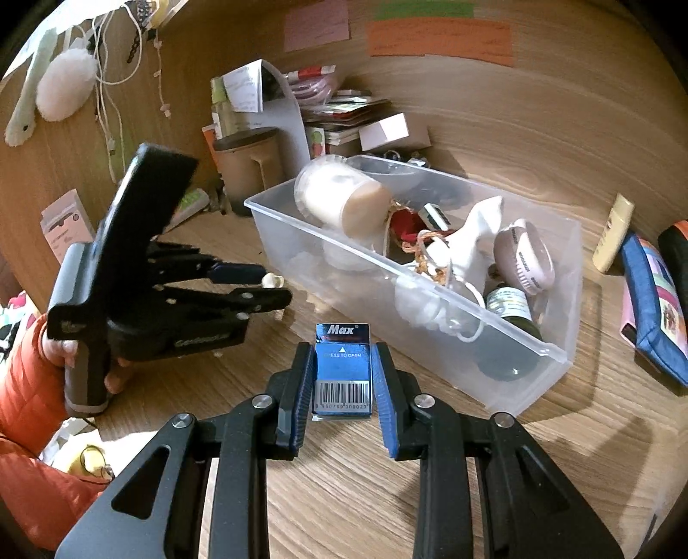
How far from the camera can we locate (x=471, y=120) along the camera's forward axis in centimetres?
26.8

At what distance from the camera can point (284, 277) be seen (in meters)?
0.253

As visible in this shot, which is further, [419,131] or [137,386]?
[419,131]

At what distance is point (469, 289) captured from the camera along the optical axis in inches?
4.73

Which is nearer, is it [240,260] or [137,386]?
[137,386]

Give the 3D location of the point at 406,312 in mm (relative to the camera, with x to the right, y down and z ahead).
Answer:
(38, 15, 147)

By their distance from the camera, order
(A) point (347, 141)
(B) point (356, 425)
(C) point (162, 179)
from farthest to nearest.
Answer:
(A) point (347, 141), (B) point (356, 425), (C) point (162, 179)

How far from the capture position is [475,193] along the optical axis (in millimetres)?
217

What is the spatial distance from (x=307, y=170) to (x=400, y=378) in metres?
0.196

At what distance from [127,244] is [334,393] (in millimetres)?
115

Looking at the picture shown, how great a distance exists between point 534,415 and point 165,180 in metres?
0.247

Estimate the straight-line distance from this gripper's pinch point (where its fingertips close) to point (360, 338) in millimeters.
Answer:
16

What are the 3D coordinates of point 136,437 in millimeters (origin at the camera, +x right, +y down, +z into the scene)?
(-153, 114, 131)

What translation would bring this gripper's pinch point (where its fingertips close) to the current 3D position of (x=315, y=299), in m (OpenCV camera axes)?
(-0.022, -0.025, 0.096)

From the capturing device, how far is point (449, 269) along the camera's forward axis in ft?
0.396

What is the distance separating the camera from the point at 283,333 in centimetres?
20.2

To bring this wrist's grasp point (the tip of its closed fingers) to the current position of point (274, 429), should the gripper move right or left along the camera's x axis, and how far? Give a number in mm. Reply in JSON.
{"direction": "left", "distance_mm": 21}

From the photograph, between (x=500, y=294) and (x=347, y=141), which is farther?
(x=347, y=141)

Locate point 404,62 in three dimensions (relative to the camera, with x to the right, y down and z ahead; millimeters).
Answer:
(91, -311, 265)

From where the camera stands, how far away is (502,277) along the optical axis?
0.183m

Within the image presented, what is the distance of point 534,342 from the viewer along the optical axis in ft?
0.289

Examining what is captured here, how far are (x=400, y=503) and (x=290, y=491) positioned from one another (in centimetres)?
6.1

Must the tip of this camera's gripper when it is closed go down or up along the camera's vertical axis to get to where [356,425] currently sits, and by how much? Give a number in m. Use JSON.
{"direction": "down", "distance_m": 0.048}

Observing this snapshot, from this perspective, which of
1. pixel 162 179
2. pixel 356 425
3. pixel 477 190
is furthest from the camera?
pixel 477 190

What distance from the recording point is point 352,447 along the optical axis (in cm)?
13.4

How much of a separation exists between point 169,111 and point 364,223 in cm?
40.7

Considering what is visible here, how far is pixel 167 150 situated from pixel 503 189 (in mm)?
372
